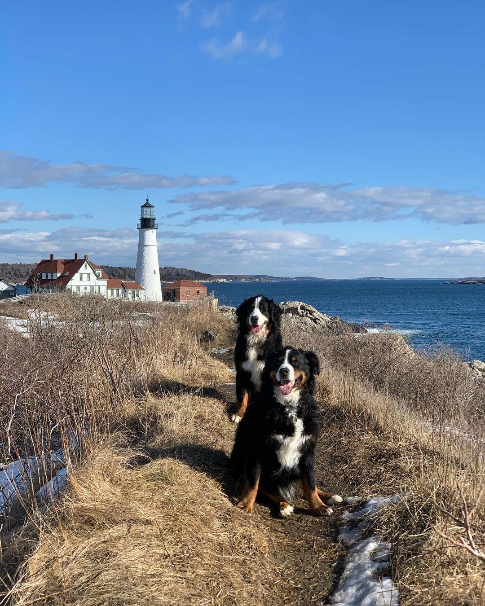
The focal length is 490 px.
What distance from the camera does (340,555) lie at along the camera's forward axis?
3.65 m

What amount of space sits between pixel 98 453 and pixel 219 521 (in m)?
1.15

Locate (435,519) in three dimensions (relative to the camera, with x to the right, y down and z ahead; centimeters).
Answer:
(134, 150, 338)

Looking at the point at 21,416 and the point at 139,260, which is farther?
the point at 139,260

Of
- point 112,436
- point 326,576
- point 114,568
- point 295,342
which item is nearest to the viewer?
point 114,568

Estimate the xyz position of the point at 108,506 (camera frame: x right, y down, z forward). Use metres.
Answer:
(-0.95, 1.43, 3.44)

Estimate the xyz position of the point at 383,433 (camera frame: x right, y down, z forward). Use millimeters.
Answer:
(1656, 1529, 5723)

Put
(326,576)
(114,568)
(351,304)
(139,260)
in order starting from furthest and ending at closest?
(351,304) > (139,260) > (326,576) > (114,568)

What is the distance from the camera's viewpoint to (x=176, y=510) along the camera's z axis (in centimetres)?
365

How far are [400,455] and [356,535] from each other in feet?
4.73

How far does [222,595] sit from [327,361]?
23.9ft

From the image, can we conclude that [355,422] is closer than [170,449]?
No

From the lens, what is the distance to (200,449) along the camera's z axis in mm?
5121

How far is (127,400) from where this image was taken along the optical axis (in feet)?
21.9

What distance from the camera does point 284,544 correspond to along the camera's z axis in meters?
3.85

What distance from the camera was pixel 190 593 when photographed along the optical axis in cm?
293

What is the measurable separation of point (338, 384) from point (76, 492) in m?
4.95

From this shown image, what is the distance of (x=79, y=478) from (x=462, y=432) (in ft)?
13.9

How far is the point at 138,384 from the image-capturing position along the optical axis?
7.59 metres

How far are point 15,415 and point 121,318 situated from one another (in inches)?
189

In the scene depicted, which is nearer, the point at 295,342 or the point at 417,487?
the point at 417,487

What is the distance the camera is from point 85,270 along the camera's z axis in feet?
140

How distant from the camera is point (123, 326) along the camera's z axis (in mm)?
9484
